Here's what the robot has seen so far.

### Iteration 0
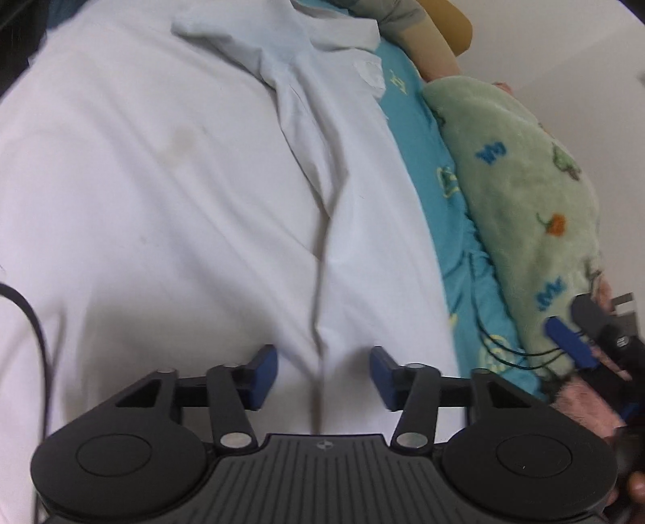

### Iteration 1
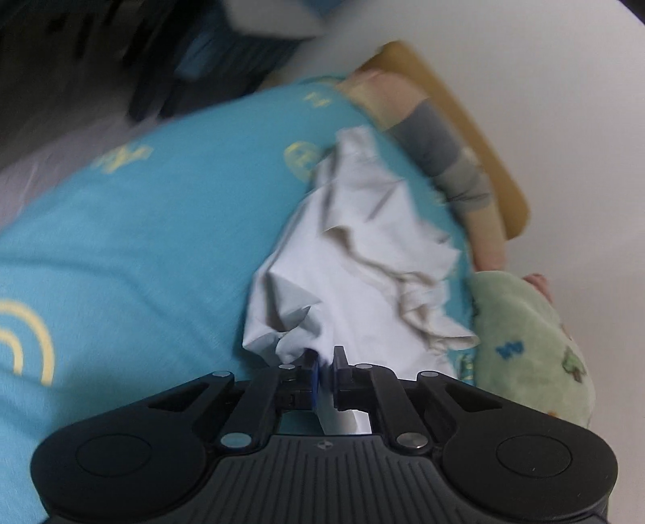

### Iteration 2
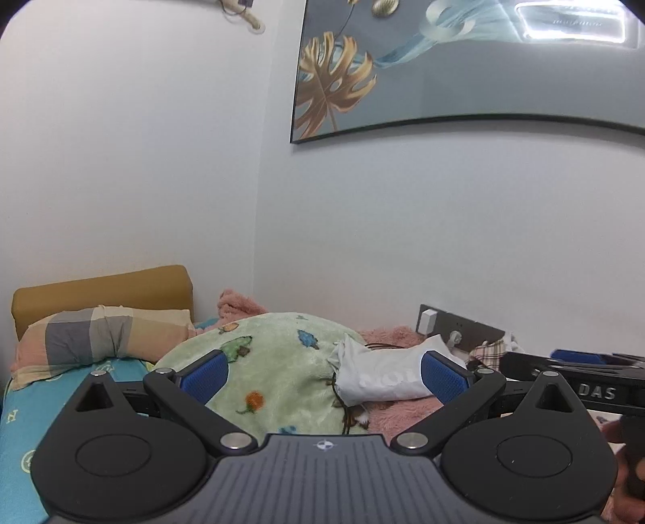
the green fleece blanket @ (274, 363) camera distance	677 mm
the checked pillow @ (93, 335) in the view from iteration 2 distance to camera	775 mm
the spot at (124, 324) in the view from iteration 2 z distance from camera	868 mm
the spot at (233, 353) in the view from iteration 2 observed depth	685 mm
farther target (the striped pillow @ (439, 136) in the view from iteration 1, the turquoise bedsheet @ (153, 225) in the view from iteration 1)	the striped pillow
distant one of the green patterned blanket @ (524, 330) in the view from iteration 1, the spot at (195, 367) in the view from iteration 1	the green patterned blanket @ (524, 330) in the view from iteration 1
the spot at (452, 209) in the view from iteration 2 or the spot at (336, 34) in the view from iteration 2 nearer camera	the spot at (452, 209) in the view from iteration 2
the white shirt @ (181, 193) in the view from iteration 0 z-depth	162 mm
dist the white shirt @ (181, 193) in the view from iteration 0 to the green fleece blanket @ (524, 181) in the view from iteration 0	467 mm
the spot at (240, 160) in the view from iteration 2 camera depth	1399 mm
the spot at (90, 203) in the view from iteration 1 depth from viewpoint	160 mm
